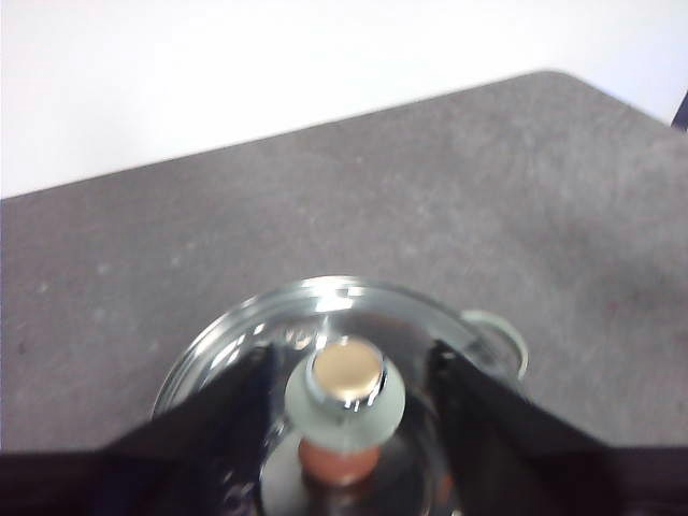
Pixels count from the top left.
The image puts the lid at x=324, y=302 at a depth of 395 millimetres.
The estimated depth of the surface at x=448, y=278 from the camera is 582 millimetres.
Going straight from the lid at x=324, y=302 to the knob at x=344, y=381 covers 132 millimetres.
